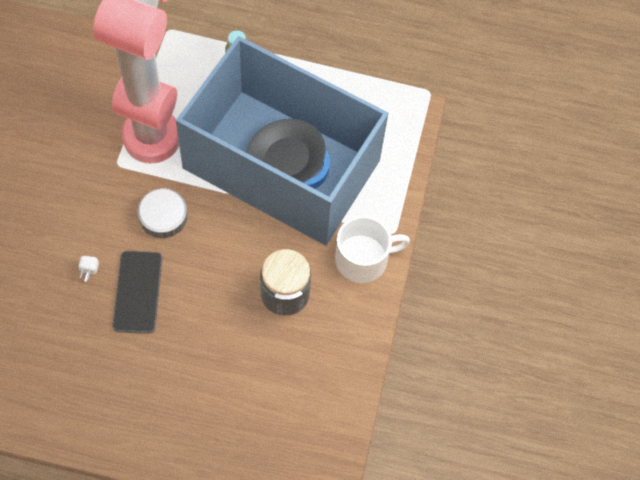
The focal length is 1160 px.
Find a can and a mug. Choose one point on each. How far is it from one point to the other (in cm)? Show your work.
Can: pixel (162, 213), depth ≈ 201.2 cm
Mug: pixel (365, 248), depth ≈ 203.3 cm
Offset in the image plane ≈ 35.9 cm
Depth offset = 203.3 - 201.2 = 2.1 cm
Straight-line distance = √(offset in the image plane² + depth offset²) = √(35.9² + 2.1²) = 36.0 cm
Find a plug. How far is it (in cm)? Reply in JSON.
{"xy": [88, 266], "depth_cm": 197.4}
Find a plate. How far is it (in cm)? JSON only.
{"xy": [290, 148], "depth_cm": 207.6}
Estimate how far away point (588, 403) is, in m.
2.569
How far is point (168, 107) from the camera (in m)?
1.986
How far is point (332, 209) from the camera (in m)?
1.923
